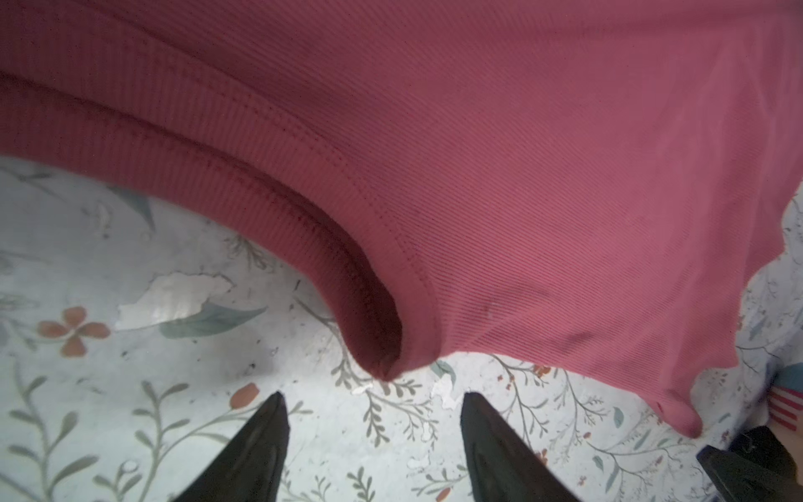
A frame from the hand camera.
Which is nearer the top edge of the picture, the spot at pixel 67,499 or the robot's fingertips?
the robot's fingertips

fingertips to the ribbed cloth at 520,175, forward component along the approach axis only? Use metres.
0.06 metres

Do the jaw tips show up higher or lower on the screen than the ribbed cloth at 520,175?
lower

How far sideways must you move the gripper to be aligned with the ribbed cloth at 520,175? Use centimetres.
right: 6 centimetres

